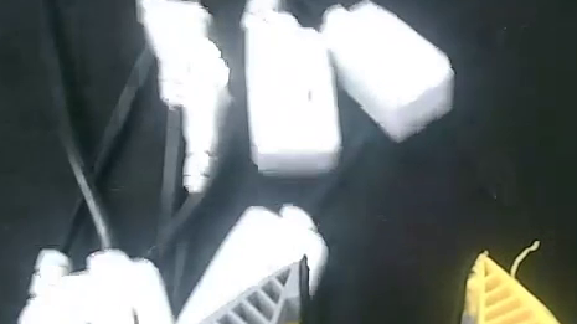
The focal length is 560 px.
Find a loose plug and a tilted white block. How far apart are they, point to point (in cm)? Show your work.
Loose plug: pixel (180, 57), depth ≈ 21.3 cm
Tilted white block: pixel (389, 71), depth ≈ 21.3 cm
Difference across the image ≈ 7.8 cm
Depth difference = 21.3 − 21.3 = 0.0 cm
Distance = √(difference across the image² + depth difference²) = √(7.8² + 0.0²) = 7.8 cm
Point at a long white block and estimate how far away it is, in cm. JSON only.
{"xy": [292, 94], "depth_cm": 20.7}
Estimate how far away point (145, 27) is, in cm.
23.8
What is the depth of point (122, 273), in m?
0.166
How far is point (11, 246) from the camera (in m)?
0.190
